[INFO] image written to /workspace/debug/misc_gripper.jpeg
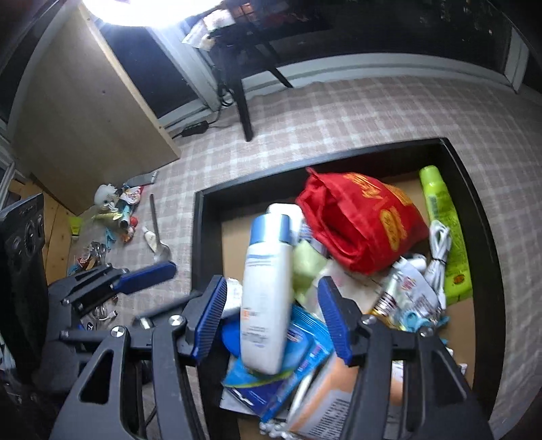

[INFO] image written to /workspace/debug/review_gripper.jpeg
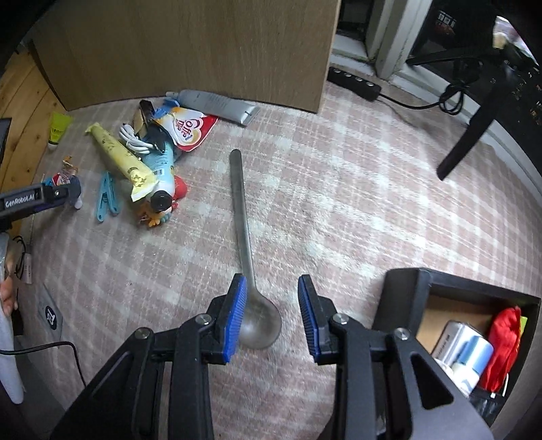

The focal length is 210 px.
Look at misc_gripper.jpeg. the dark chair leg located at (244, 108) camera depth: 10.9 in
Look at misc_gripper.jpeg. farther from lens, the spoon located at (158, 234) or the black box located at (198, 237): the spoon
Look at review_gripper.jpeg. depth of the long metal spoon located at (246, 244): 6.3 in
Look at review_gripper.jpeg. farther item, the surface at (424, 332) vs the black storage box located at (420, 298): the surface at (424, 332)
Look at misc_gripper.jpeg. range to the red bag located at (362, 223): 5.8 in
